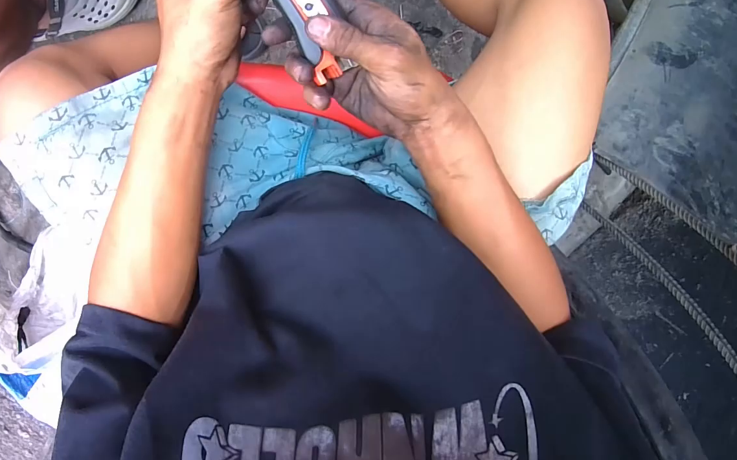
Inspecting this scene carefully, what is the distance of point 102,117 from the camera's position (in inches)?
9.66

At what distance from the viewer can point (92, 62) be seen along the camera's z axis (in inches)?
10.76

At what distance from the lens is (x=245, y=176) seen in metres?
0.324

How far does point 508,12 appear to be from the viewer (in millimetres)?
313

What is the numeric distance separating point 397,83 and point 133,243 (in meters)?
0.199

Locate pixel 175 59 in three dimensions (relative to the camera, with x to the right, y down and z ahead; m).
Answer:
(-0.110, -0.107, 0.204)

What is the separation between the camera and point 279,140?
347mm

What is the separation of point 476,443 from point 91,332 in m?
0.265

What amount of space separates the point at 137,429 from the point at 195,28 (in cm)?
22.8

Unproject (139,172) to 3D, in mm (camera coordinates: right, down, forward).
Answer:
(-145, -40, 224)

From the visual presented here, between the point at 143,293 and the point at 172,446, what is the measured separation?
4.48 inches

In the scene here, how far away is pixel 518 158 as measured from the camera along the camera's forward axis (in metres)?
0.312

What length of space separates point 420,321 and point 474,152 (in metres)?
0.122

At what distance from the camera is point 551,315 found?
289 millimetres

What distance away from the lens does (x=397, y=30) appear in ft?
0.775

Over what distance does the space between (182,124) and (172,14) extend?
73mm

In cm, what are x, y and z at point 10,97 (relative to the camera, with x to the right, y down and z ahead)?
(-26.6, -11.5, 20.2)

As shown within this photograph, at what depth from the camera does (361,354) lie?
251 mm
